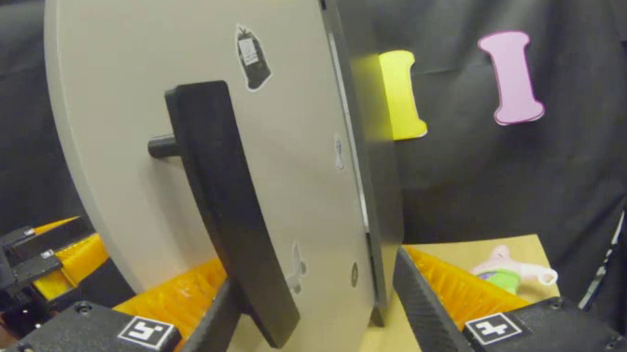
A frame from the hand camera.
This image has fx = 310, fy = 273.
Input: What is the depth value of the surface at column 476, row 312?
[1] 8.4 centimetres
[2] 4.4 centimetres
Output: [1]
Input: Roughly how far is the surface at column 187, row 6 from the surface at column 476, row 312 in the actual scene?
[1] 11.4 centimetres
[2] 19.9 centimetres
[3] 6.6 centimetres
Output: [2]
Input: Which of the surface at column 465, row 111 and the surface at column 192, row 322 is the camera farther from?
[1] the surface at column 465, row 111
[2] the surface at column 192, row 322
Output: [1]
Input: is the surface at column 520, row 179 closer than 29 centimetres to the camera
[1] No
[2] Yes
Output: [1]
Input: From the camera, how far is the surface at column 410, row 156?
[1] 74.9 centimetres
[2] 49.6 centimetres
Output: [1]
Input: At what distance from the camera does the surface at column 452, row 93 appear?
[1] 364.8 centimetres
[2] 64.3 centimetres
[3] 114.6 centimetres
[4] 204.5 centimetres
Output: [2]
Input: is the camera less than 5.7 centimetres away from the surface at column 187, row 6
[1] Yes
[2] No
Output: [2]
